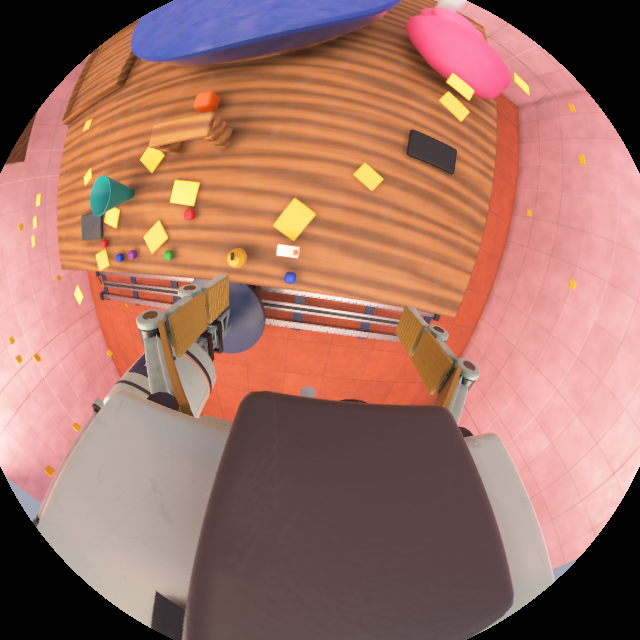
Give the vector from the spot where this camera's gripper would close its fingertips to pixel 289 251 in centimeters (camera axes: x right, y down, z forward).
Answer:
(-6.2, -13.3, 23.6)

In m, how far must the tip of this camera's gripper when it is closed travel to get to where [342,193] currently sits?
0.35

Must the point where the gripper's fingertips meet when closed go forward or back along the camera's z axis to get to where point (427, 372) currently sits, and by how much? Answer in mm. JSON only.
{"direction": "back", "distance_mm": 59}

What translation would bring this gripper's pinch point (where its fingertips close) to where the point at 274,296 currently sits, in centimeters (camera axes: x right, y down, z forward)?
(-27.7, -13.0, 107.9)

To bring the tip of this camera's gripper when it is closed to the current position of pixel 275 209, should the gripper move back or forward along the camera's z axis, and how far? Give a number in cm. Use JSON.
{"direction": "forward", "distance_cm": 23.4}

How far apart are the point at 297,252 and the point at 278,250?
43 millimetres

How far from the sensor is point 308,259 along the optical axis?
49.7 cm

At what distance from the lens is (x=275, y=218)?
0.45 m

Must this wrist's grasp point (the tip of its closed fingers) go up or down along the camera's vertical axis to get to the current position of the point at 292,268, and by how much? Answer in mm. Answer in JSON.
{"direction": "up", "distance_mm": 111}

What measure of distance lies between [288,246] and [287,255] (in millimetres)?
20

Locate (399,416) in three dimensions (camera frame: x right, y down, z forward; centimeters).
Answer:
(1.0, 1.2, 2.4)

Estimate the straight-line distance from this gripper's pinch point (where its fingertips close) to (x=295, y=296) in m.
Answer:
1.09

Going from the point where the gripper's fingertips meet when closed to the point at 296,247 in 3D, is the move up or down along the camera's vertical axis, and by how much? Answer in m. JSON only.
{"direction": "up", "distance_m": 0.141}

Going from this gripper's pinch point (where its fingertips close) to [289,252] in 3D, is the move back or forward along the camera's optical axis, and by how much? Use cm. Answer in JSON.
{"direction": "forward", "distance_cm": 23.7}

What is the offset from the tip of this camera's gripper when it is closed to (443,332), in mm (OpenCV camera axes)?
(109, 26, -45)

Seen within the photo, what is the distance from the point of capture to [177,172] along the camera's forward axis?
0.37m

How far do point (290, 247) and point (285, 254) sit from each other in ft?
0.06

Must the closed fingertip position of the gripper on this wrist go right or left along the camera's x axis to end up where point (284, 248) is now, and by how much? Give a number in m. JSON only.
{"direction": "left", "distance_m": 0.073}

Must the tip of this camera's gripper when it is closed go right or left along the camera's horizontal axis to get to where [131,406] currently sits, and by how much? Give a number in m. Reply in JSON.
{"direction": "left", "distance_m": 0.041}

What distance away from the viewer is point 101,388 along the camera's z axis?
4.403 ft
